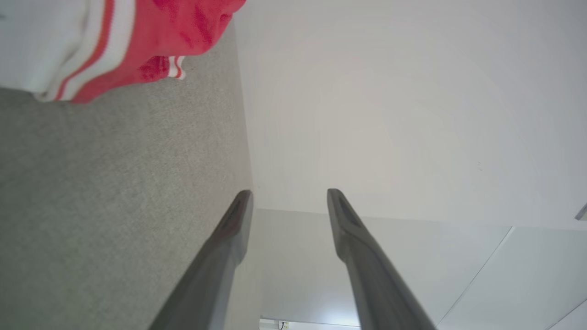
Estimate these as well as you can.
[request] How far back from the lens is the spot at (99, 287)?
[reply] Somewhere near 12.4 centimeters.
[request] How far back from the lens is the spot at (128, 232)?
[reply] Somewhere near 14.1 centimeters.
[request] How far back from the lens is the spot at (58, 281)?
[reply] Somewhere near 10.3 centimeters.
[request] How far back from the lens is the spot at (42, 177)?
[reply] Somewhere near 9.4 centimeters.
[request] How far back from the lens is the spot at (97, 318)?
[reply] Somewhere near 12.4 centimeters.
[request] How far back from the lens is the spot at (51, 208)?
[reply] Somewhere near 9.8 centimeters.
